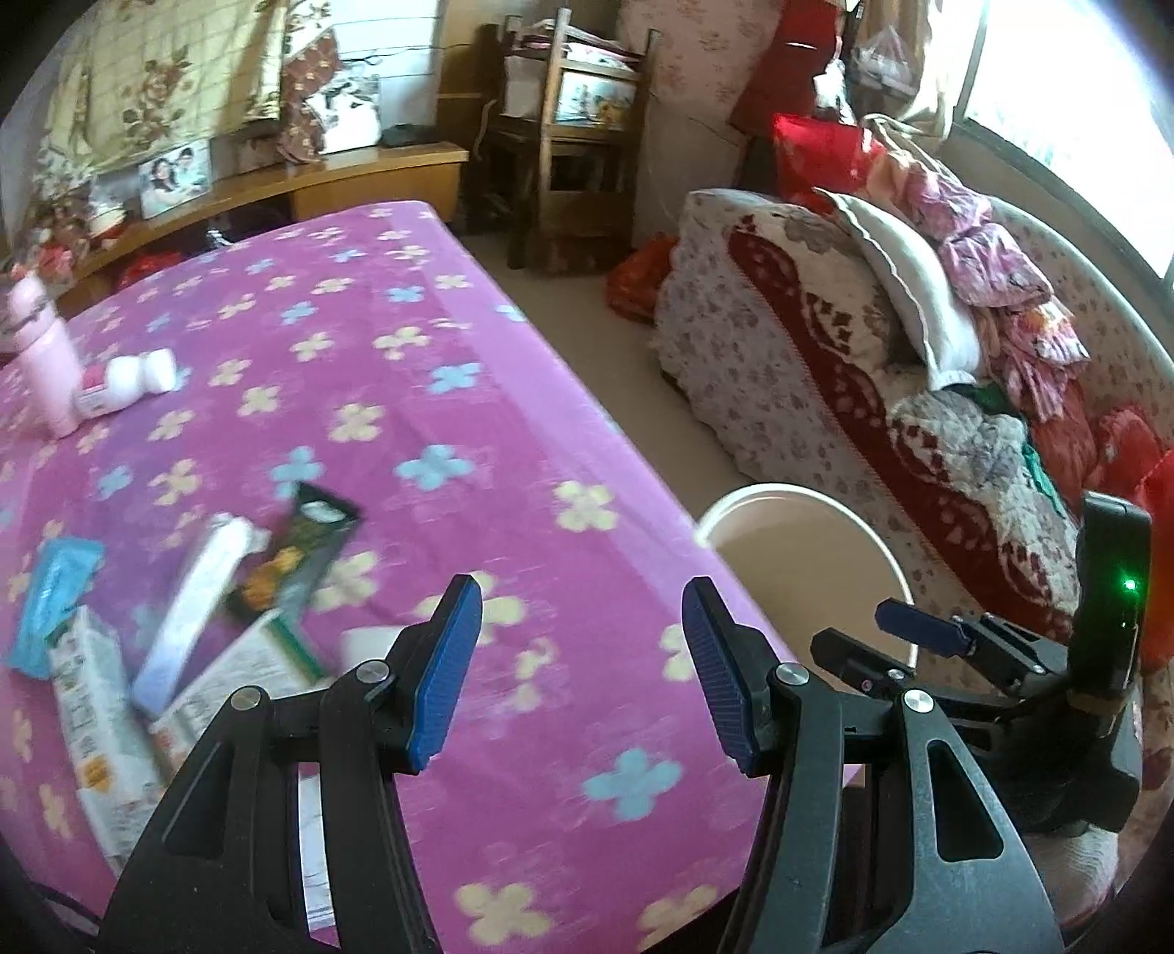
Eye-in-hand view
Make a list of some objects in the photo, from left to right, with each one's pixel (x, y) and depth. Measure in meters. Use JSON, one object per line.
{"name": "black snack packet", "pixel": [321, 522], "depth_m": 0.212}
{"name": "wooden chair", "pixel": [599, 215], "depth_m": 1.284}
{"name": "red bag", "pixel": [632, 287], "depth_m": 1.224}
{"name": "floral sofa", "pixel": [776, 333], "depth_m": 0.708}
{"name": "red bag", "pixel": [811, 154], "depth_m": 0.689}
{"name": "white plastic basin", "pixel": [811, 564], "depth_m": 0.479}
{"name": "white pillow", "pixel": [938, 324], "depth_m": 0.505}

